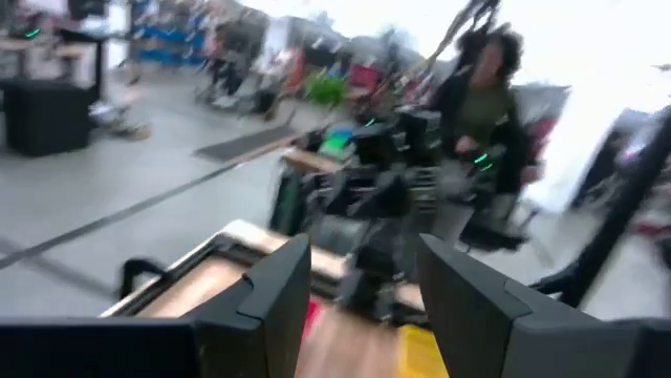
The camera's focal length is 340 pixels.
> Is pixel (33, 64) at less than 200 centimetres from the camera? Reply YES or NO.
NO
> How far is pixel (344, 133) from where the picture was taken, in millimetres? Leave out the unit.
2153
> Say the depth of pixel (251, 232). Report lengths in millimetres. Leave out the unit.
911
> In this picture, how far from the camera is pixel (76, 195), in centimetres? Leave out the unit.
255
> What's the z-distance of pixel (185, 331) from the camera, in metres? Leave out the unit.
0.03
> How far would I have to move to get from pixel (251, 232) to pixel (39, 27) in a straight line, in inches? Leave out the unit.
143
